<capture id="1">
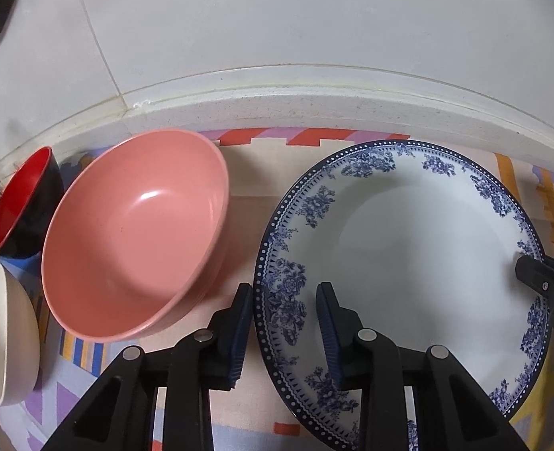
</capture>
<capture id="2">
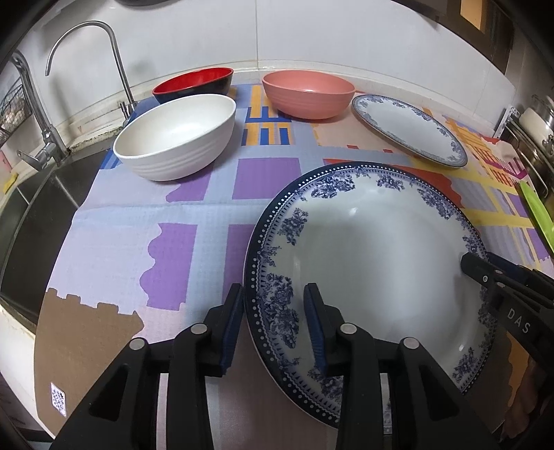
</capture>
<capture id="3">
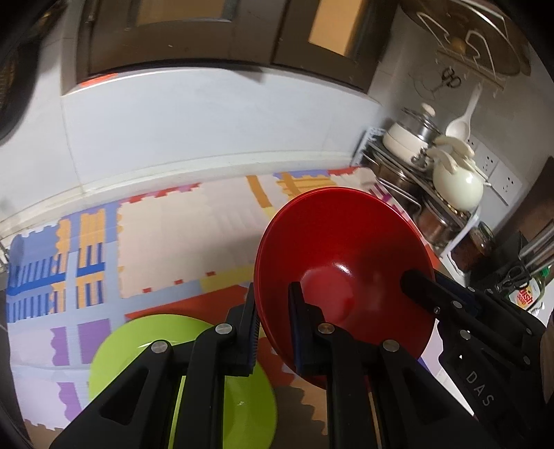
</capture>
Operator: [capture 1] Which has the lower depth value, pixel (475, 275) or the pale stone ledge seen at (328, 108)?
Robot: Pixel (475, 275)
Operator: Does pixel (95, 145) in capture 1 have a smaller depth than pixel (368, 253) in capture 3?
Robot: No
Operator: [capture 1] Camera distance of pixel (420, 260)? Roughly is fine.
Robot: Around 5 inches
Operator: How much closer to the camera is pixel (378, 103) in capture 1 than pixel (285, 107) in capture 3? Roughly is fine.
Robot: 9 inches
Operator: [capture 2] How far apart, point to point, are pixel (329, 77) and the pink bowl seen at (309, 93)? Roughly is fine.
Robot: Around 5 inches
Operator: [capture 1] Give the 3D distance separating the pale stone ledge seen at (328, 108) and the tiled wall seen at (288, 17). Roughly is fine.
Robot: Around 3 inches
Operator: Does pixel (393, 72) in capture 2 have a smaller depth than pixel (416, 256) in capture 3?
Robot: No
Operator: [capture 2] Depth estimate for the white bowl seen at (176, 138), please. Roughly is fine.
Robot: Around 8 inches
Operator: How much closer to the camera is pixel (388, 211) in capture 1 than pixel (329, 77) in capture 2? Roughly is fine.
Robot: 4 inches
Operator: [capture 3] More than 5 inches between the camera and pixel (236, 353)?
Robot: No
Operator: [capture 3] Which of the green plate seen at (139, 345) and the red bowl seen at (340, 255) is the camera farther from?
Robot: The green plate
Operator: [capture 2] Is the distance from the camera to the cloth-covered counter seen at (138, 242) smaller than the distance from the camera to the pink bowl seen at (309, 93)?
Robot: Yes
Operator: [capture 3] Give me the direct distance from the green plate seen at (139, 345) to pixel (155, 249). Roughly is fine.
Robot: Around 6 inches
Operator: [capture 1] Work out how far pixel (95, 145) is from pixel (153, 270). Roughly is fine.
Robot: Around 7 inches
